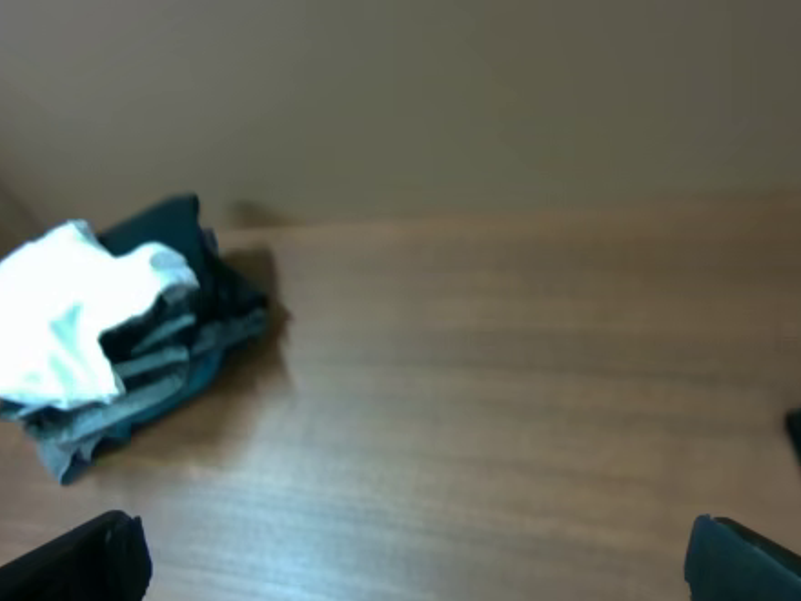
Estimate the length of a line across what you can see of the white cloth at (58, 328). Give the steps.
Actual span: about 18.5 cm
Opposite edges: (9, 399), (110, 254)
Span in pixels = sqrt((110 - 9)^2 + (399 - 254)^2) = 177 px
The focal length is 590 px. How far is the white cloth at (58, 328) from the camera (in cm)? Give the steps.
Distance = focal length * actual span / span in pixels = 590 * 18.5 / 177 = 61.7 cm
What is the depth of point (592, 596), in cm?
42.1
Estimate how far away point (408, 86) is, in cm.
61.4
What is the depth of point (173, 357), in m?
0.613
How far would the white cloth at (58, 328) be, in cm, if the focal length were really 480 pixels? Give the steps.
Distance = focal length * actual span / span in pixels = 480 * 18.5 / 177 = 50.2 cm
